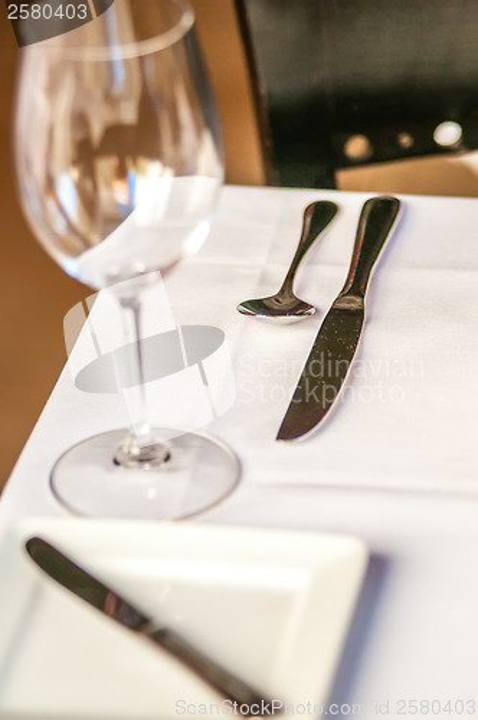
From where this photo was taken, how far away is the spoon at (285,294) (centimeters)? Leave out the unit.
Answer: 71.6
Which one is more distant from the lens: the knife handle at (208,668) or the wine glass stem at (136,372)?
Answer: wine glass stem
How long would the wine glass base at (146,484) be if I held it up to a ruler (centimeters)? Leave out the unit.
Answer: 7.6
